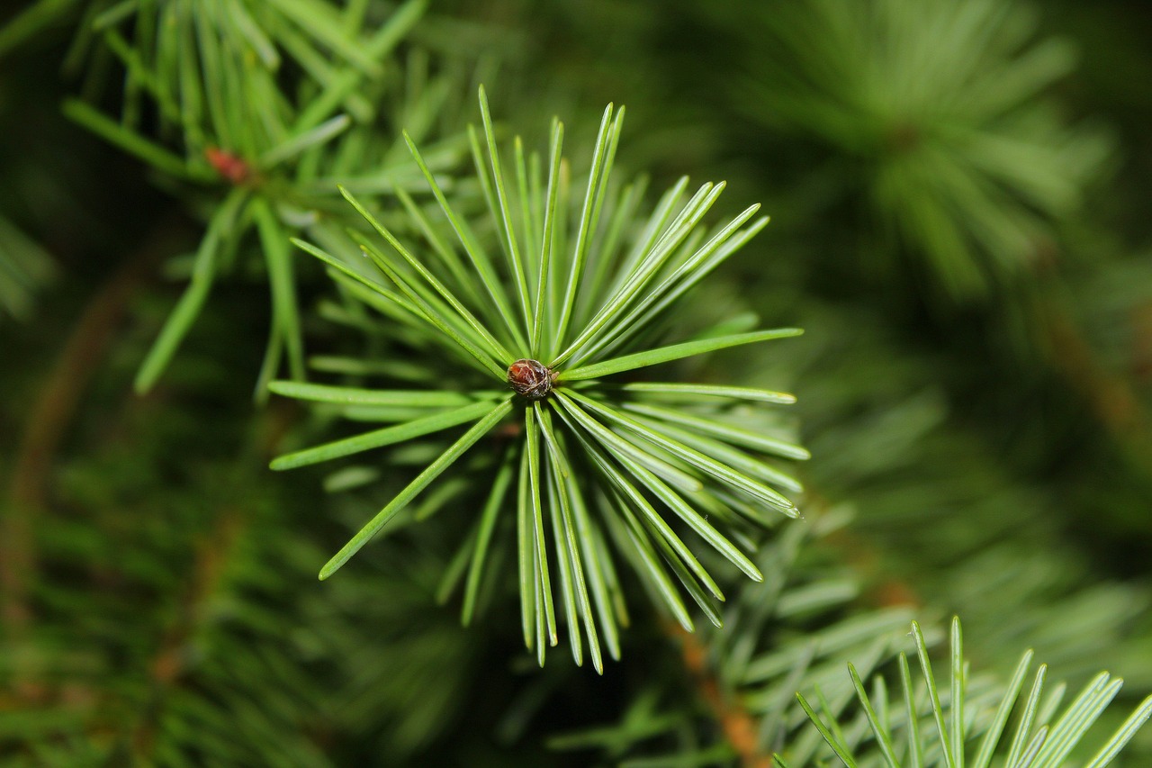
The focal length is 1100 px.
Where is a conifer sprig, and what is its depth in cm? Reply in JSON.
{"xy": [567, 397], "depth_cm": 9.2}
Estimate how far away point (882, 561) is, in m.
0.14
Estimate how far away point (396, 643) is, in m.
0.13
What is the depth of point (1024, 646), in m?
0.13
